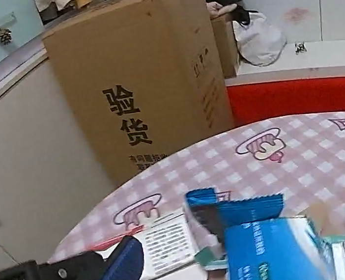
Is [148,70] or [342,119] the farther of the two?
[148,70]

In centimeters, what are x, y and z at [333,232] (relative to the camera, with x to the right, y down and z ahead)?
(11.6, 7.0, 19.4)

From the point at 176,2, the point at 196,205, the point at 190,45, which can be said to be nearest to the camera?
the point at 196,205

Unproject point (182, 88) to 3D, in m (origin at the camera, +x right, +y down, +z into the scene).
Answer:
(0.023, -0.139, 0.815)

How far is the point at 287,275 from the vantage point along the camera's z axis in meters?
0.12

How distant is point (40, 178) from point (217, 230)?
859 mm

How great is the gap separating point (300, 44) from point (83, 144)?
100.5cm

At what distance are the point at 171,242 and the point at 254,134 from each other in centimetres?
16.1

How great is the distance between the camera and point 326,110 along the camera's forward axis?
1072 mm

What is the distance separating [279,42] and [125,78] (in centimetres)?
69.9

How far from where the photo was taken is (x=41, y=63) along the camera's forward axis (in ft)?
2.96

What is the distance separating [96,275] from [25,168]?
87.1cm

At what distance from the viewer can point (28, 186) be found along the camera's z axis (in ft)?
2.78

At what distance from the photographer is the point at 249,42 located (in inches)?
44.99

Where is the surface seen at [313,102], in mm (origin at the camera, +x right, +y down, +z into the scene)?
(539, -152, 1076)

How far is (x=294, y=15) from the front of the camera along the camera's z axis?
121.8 cm

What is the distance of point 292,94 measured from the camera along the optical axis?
109.1cm

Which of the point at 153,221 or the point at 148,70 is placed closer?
the point at 153,221

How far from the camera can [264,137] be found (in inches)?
12.26

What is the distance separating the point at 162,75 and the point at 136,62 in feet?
0.26

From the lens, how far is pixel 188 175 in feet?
1.01

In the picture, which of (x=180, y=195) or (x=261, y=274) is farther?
(x=180, y=195)

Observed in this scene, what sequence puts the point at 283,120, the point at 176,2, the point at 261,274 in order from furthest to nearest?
the point at 176,2 → the point at 283,120 → the point at 261,274
